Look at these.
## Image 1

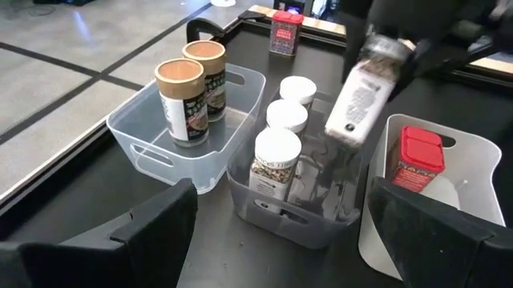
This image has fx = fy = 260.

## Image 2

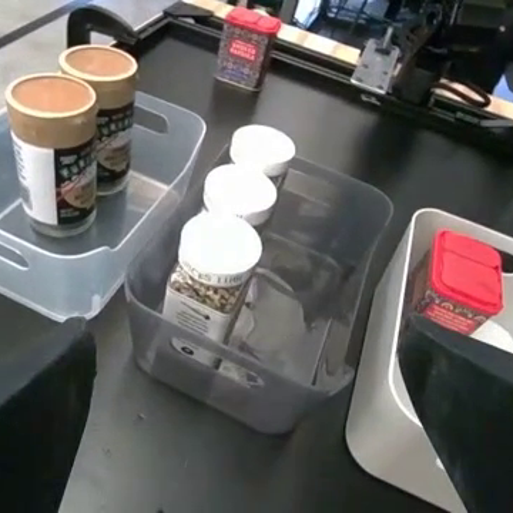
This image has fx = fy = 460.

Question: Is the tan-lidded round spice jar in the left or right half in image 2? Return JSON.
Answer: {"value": "left"}

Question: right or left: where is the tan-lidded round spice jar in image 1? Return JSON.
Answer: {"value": "left"}

